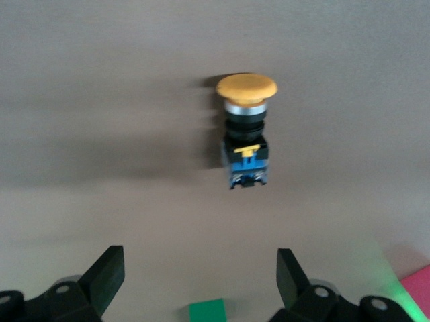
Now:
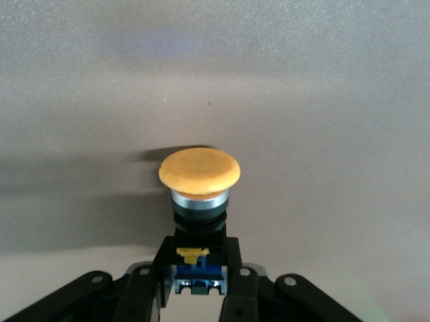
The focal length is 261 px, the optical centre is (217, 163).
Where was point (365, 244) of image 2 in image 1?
[362, 170]
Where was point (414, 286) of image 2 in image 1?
[402, 215]
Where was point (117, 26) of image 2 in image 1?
out of view
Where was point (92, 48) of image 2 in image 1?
out of view
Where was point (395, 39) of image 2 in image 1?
out of view
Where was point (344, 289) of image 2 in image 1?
[343, 212]
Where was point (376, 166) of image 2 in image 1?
[375, 97]
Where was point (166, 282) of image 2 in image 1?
on the gripper
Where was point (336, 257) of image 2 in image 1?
[338, 181]
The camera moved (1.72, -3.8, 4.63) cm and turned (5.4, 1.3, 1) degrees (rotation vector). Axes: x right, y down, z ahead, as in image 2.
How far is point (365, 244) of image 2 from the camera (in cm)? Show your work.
Match in image 1: (362, 170)
Lens distortion: small
Corrected for the turn = (362, 170) rotated by (-5.4, -1.3, -1) degrees = (356, 192)
Shift in y = 192 - 244 = -52 px
Pixels from centre = 192 - 163 = 29 px
Depth = (focal length * move down - pixels from centre * move ahead) / shift = (261 * (-3.8) - 29 * 4.63) / (-52) = (-991.8 - 134.27) / (-52) = -1126.07 / (-52) = 21.7 cm
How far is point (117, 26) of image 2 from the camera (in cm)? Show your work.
Match in image 1: out of view, so can't triangulate
Depth ~ 10.7 cm
